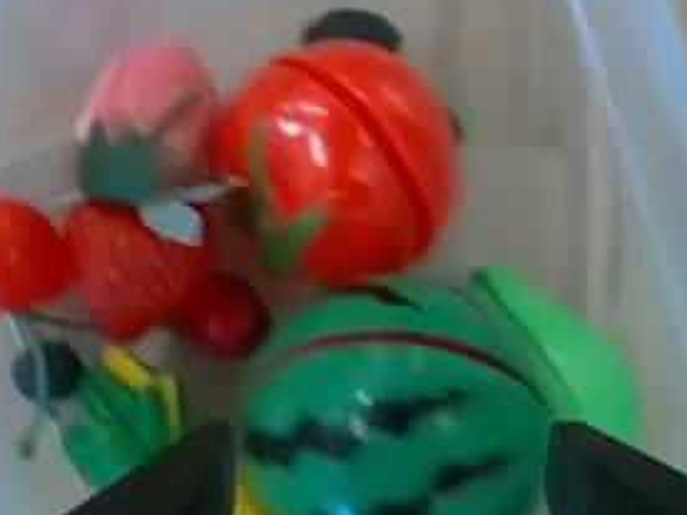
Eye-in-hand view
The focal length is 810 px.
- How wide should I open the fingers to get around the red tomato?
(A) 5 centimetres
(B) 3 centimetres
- (A)
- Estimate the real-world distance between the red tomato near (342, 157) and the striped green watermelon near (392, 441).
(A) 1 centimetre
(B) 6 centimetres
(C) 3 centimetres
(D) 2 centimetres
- (B)
